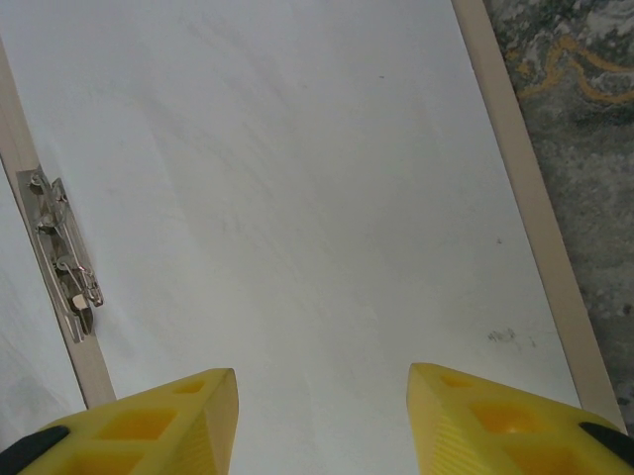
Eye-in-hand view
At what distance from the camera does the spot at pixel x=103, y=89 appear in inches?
7.0 inches

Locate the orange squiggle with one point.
x=581, y=82

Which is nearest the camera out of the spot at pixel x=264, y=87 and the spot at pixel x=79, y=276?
the spot at pixel x=264, y=87

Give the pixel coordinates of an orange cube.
no orange cube visible

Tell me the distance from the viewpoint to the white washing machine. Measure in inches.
white washing machine not found

